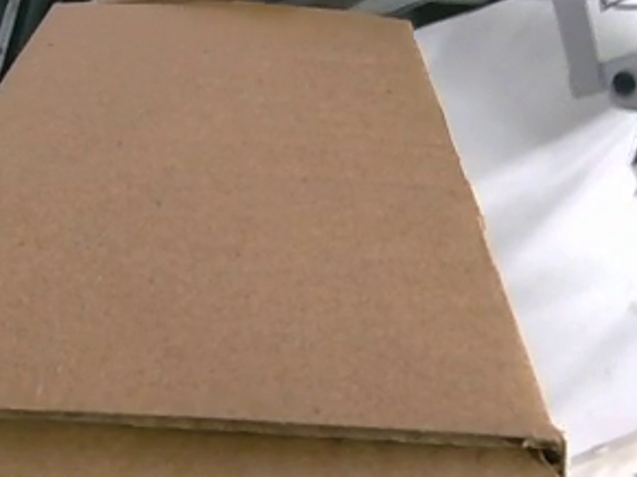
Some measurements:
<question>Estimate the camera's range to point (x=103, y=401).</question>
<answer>0.064 metres</answer>
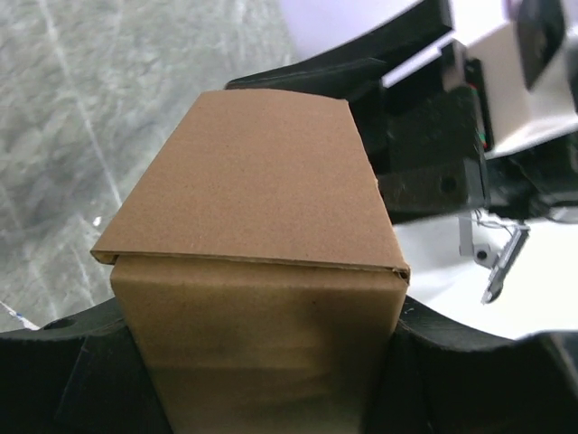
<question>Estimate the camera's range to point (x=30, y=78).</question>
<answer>0.243 metres</answer>
